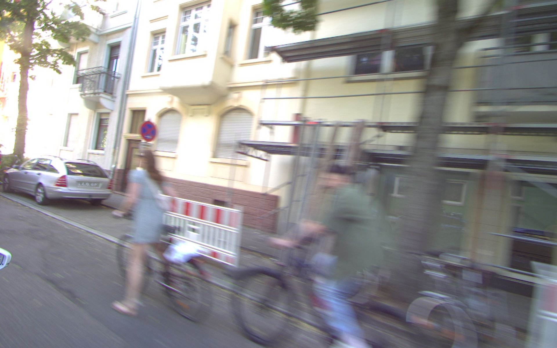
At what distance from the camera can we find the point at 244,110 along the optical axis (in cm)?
975

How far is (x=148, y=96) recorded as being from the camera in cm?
1231

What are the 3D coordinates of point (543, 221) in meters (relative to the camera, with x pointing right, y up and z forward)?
(5.14, -0.76, 5.59)

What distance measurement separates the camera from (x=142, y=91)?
1237cm

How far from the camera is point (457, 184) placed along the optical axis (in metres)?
6.41

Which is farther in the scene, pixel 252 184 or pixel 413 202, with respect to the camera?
pixel 252 184

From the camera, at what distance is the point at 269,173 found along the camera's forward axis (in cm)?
876

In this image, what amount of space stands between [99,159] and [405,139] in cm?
1374

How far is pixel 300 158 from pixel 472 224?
3930 millimetres

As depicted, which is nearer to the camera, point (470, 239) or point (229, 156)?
point (470, 239)

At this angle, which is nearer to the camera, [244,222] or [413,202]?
[413,202]

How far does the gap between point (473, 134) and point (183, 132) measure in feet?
30.4

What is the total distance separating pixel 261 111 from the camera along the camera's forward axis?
25.5 ft

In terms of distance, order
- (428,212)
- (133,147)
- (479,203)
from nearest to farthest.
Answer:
(428,212)
(479,203)
(133,147)

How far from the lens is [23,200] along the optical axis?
348 inches

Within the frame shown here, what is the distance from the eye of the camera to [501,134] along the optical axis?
5.55 meters

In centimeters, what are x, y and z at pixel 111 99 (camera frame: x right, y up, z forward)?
(-792, 371, 1349)

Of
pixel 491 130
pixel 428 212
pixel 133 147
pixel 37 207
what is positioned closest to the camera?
pixel 428 212

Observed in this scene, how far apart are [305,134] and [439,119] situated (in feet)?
8.95

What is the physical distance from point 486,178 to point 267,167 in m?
5.46

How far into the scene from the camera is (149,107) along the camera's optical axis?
12.2 m

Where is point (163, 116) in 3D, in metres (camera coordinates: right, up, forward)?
(-4.88, 2.65, 12.00)

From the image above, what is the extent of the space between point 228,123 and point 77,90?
36.9 feet
